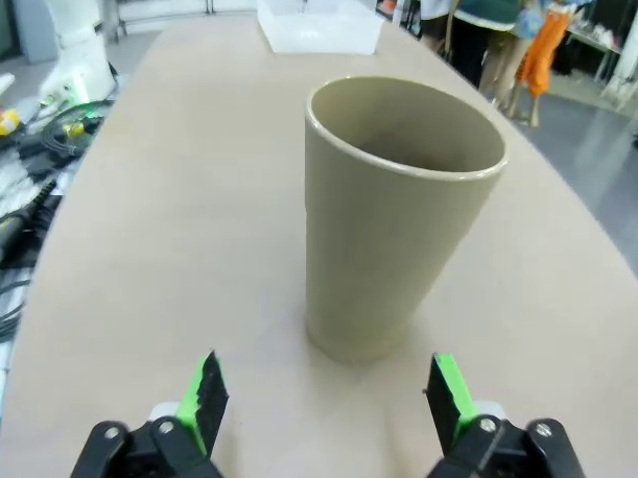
Query: More than 90 mm between the camera and the cup seen at (x=395, y=217)?
(A) Yes (B) No
Result: (A)
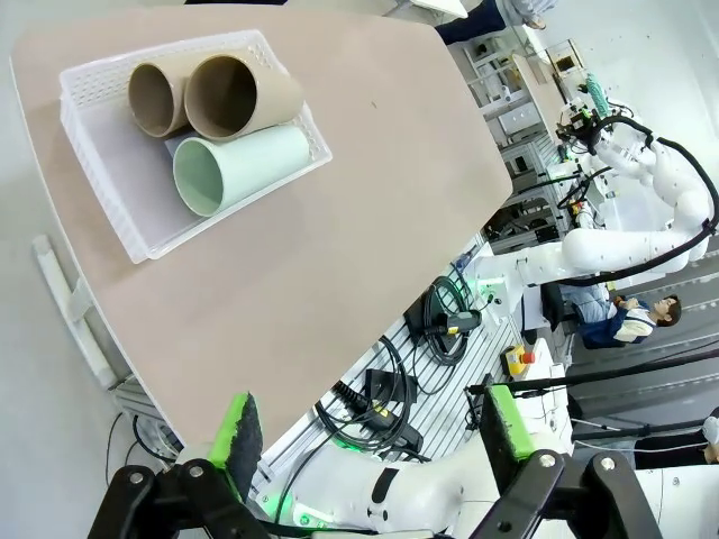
Query: More than 200 mm between the camera and the basket seen at (x=107, y=191)?
(A) No (B) Yes
Result: (B)
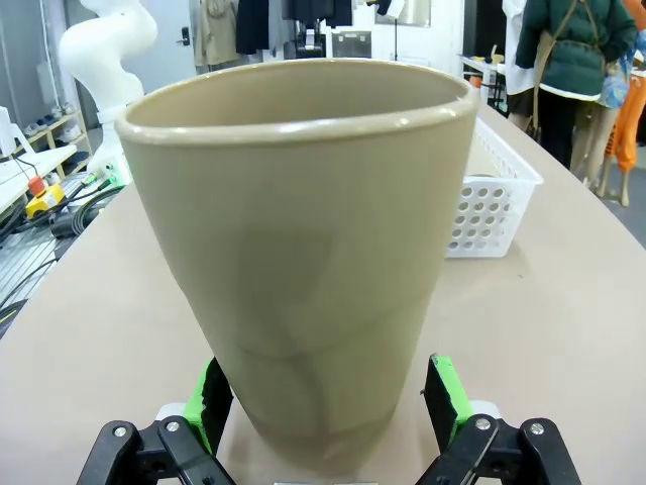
Query: More than 600 mm between the camera and the basket seen at (x=494, y=207)?
(A) Yes (B) No
Result: (B)
